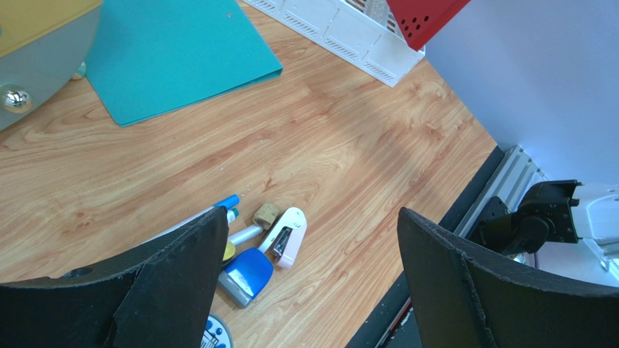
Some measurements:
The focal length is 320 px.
(1) Hey, can you tell whether the gripper is left or right of the white stapler in this picture?
Solution: right
(2) As pictured, are the gripper fingers to the right or the left of the blue-and-grey block at x=246, y=270?
Solution: right
(3) If the gripper travels 48 mm the way it's pointing, do its fingertips pass the point level with the white stapler? Write 1 for yes and 0 for no.
Solution: 0
